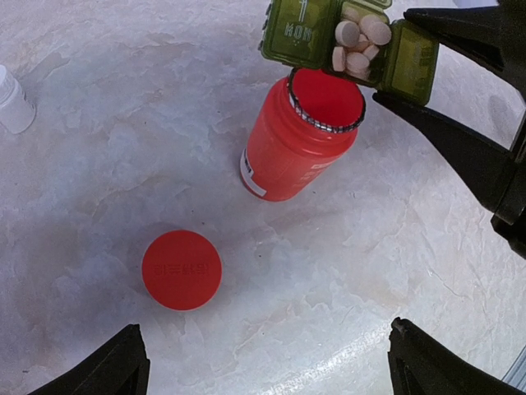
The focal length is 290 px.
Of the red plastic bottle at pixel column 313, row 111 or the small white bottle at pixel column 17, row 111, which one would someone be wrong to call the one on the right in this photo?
the small white bottle

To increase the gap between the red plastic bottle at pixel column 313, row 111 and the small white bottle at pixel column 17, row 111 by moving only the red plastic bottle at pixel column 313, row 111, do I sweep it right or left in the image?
right

